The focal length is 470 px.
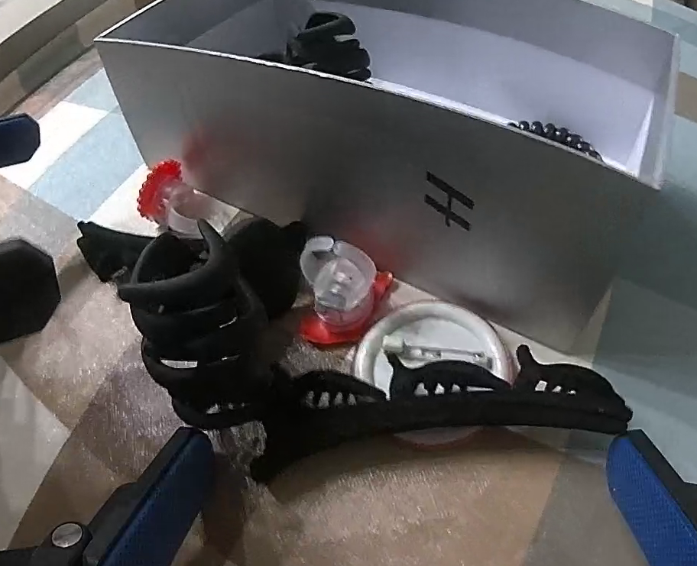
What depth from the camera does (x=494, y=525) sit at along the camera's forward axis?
9.7cm

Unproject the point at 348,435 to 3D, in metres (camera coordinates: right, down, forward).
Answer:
(0.000, 0.035, 0.105)

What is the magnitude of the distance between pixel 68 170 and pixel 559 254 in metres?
0.217

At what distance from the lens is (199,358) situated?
90mm

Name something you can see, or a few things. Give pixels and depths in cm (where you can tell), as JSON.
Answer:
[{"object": "long black toothed hair clip", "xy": [454, 393], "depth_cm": 10.4}, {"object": "pin bar", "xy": [435, 355]}, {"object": "big open silver-grey cardboard box", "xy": [370, 164], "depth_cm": 11.2}]

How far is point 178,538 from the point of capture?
87 millimetres

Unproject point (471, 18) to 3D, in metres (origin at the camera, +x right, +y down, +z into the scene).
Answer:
(0.044, -0.103, 0.158)

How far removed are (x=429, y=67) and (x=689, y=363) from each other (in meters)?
0.153

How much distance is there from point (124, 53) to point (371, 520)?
156mm

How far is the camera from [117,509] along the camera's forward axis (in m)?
0.075

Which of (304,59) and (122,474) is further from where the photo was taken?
(304,59)

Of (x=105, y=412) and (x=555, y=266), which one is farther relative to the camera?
(x=105, y=412)

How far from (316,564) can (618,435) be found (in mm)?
79

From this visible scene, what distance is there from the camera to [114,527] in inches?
2.76

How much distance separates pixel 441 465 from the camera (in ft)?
0.354

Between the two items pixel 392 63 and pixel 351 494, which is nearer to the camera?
pixel 351 494

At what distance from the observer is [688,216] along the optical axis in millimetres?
147

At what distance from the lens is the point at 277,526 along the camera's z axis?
0.337ft
